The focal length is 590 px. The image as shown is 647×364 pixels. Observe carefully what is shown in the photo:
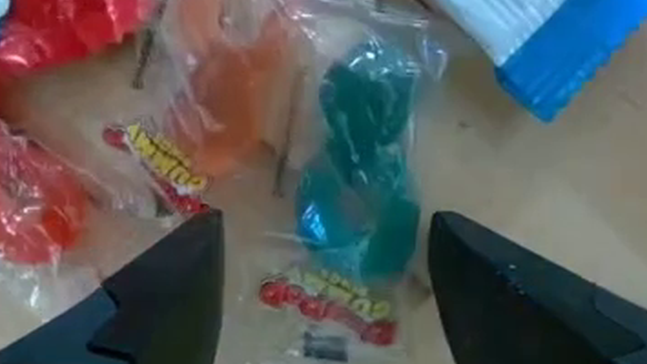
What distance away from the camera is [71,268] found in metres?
0.126

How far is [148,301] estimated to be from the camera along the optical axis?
0.070 m

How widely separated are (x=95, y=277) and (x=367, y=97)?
70mm

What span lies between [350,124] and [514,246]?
1.39 inches

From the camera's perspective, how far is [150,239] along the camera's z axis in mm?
122

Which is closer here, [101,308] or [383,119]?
[101,308]

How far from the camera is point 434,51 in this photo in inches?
4.13

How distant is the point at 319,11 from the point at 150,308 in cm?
6.5

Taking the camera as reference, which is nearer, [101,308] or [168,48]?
[101,308]

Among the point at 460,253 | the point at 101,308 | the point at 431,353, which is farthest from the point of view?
the point at 431,353

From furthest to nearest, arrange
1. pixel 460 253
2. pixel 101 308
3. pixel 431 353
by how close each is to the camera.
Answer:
pixel 431 353, pixel 460 253, pixel 101 308

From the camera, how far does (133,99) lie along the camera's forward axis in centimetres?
11.6

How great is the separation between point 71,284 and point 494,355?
0.291 ft

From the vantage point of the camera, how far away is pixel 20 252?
0.418ft

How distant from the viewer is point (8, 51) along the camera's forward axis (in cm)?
10.7

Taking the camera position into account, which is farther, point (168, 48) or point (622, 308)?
point (168, 48)

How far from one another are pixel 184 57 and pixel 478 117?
0.185ft

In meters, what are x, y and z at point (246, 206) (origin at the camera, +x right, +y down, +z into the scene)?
(-0.015, 0.005, 0.117)

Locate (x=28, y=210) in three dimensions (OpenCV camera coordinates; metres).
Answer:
(-0.064, 0.006, 0.124)

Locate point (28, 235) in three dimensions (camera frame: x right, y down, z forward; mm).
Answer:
(-64, 12, 126)

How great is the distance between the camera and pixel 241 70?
111mm

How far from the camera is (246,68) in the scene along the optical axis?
0.111 meters

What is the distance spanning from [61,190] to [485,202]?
8.5 cm
